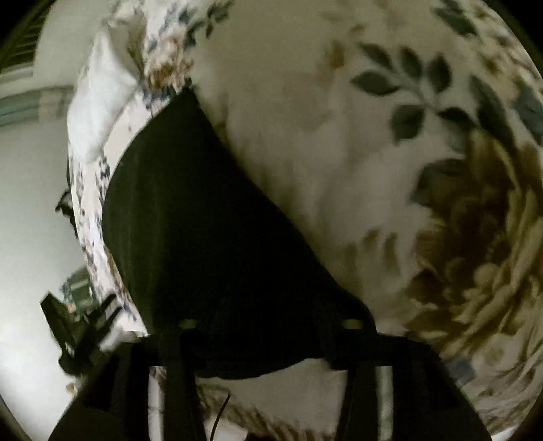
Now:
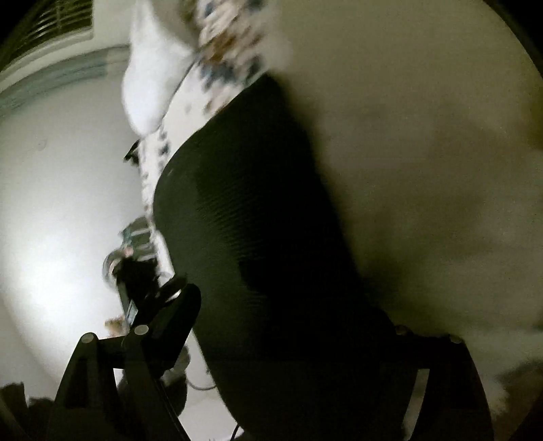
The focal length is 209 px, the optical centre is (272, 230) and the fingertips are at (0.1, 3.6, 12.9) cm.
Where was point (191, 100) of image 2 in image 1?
[132, 120]
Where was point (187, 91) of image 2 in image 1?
[129, 114]
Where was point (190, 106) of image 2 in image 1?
[132, 126]
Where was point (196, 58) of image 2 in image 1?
[139, 86]
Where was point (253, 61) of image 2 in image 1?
[184, 83]
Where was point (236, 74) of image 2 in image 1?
[170, 94]
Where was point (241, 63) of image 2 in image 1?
[175, 86]
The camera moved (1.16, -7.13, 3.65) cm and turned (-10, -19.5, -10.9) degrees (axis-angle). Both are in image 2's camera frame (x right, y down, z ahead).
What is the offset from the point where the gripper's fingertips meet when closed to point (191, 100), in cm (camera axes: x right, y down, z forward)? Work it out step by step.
Same point in image 1: (132, 120)
Lens distortion: too large to triangulate
Depth ≈ 20.7 cm
Right of the camera ≈ -10.0 cm
Down from the camera ≈ -16.0 cm
Offset = (right, down, depth) − fingertips = (-10.0, -16.0, 20.7) − (0.1, 3.6, 12.9) = (-10.1, -19.6, 7.8) cm
Would closing now pinch that exact spot? no
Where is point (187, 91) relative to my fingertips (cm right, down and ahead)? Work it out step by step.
Same point in image 1: (129, 114)
Lens distortion: too large to triangulate
Depth ≈ 21.3 cm
Right of the camera ≈ -11.2 cm
Down from the camera ≈ -18.2 cm
Offset = (right, down, depth) − fingertips = (-11.2, -18.2, 21.3) − (0.1, 3.6, 12.9) = (-11.3, -21.8, 8.4) cm
Would closing now pinch that exact spot? no
